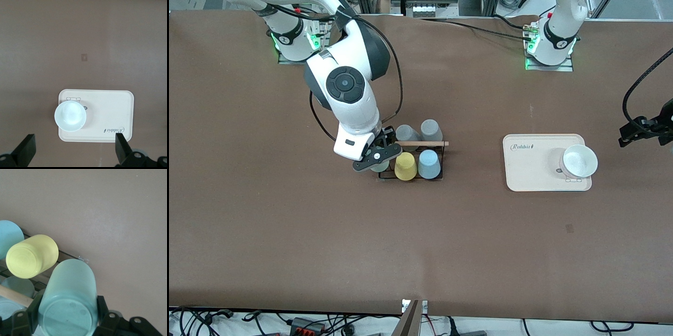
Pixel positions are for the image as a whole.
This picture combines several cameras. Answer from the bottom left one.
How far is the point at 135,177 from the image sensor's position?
0.344 metres

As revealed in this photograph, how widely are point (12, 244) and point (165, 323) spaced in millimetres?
465

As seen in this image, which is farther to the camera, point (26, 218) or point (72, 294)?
point (26, 218)

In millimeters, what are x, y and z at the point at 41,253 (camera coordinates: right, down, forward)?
(-70, 1, 219)

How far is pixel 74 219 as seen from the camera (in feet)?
1.162

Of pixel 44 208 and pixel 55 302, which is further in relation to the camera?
pixel 44 208

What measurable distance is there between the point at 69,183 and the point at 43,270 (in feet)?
0.773

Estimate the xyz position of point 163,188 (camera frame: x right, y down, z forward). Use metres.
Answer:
(0.205, -0.165, 0.349)

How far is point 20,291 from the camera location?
256 mm

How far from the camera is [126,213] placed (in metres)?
0.356

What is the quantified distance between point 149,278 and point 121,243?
5.04 inches

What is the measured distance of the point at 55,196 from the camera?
1.130 feet

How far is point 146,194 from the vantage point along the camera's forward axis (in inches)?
13.79

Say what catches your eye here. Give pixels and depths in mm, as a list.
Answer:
- mint-green cup (68, 303): 114 mm

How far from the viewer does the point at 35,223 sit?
352 millimetres

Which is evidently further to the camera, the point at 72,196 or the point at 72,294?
the point at 72,196

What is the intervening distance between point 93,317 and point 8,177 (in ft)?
1.262

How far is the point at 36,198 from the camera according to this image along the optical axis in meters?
0.344
